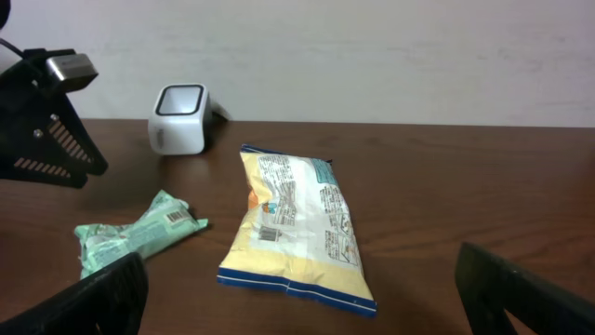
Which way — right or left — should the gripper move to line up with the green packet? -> left
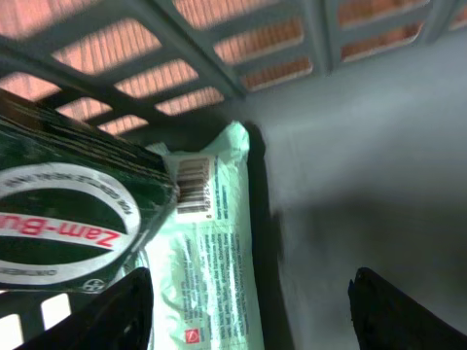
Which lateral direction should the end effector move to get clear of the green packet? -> right
